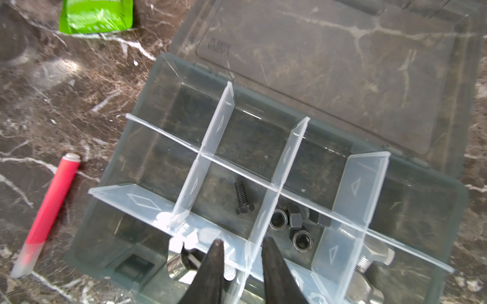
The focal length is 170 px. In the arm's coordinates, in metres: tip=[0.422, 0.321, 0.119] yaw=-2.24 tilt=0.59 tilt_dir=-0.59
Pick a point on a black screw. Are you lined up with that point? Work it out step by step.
Black screw: at (246, 207)
Where the gripper would land: (246, 213)
Offset right in the image ~ -0.001 m
Offset up in the image ~ 0.006 m
Image right, in the arm's axes = (cos(yaw), sin(yaw)) = (cos(-2.24), sin(-2.24)) = (-0.620, -0.784)
Image up, in the arm's axes = (-sin(yaw), cos(yaw)) = (0.784, -0.620)
Move = offset right * image right + offset up * image up = -0.001 * (-0.620, -0.784) + 0.006 * (0.784, -0.620) = (0.005, -0.003) m
Target = tip + move = (0.422, 0.321) + (0.005, -0.003) = (0.427, 0.318) m
Distance to move = sqrt(0.005**2 + (-0.003)**2) = 0.006 m
Lined up (within 0.02 m)? 0.006 < 0.02, so yes
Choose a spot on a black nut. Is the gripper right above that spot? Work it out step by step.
Black nut: at (318, 219)
Where the gripper would land: (246, 213)
Offset right in the image ~ 0.072 m
Offset up in the image ~ -0.004 m
Image right, in the arm's axes = (cos(yaw), sin(yaw)) = (cos(-2.24), sin(-2.24)) = (-0.620, -0.784)
Image up, in the arm's axes = (-sin(yaw), cos(yaw)) = (0.784, -0.620)
Move = offset right * image right + offset up * image up = 0.072 * (-0.620, -0.784) + (-0.004) * (0.784, -0.620) = (-0.048, -0.054) m
Target = tip + move = (0.422, 0.321) + (-0.048, -0.054) = (0.374, 0.267) m
Distance to move = sqrt((-0.048)**2 + (-0.054)**2) = 0.072 m
Lined up (within 0.02 m)? 0.072 >= 0.02, so no
